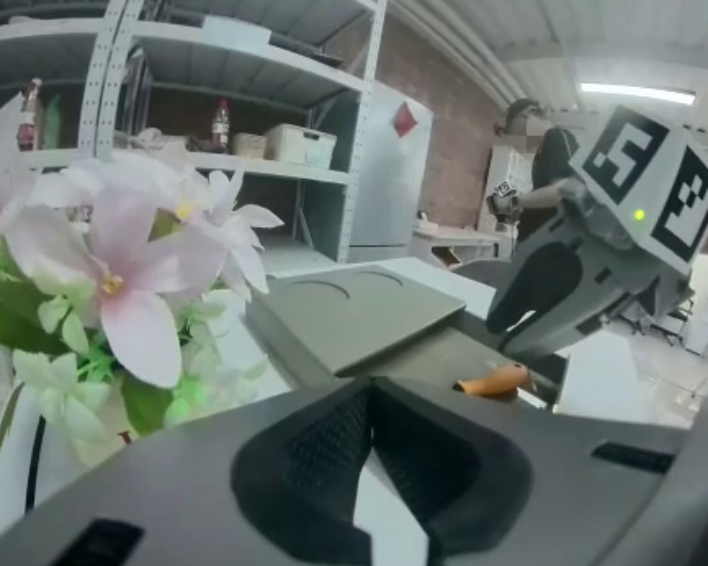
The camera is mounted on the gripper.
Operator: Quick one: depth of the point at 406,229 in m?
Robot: 1.443 meters
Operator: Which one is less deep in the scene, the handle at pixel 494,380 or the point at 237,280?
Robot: the point at 237,280
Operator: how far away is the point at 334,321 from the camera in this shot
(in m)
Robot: 0.243 meters
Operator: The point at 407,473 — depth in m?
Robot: 0.086 meters
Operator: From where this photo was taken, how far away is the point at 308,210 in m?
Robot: 1.446 meters
